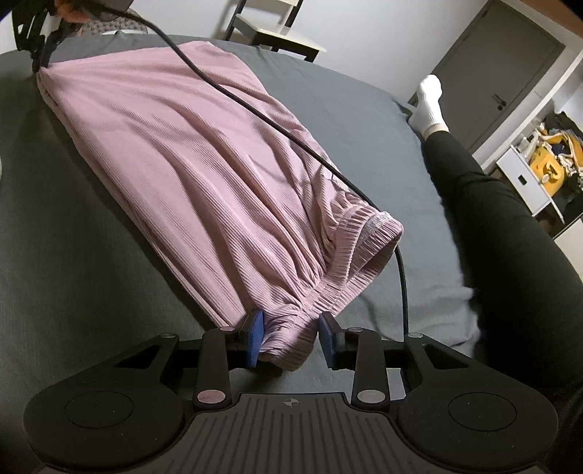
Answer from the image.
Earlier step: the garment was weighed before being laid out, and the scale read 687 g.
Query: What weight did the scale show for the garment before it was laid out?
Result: 687 g
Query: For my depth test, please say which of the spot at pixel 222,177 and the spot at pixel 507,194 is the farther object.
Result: spot at pixel 507,194
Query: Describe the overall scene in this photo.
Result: A pink garment with gathered, stretchy-looking edging lies across a dark grey, fabric-covered surface, with black gripper parts around it. A long black shape with a white end is on the right. Behind are pale walls, a grey door and an open white drawer or box of assorted items.
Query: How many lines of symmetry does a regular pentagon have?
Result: A regular pentagon has five lines of symmetry.
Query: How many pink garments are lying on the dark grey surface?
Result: Just one
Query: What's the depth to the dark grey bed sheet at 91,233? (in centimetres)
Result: 15.9
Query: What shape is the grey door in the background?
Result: The door is rectangular.
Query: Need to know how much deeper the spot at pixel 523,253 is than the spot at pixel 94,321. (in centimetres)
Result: 16.9
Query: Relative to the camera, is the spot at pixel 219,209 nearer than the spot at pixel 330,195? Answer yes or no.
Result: yes
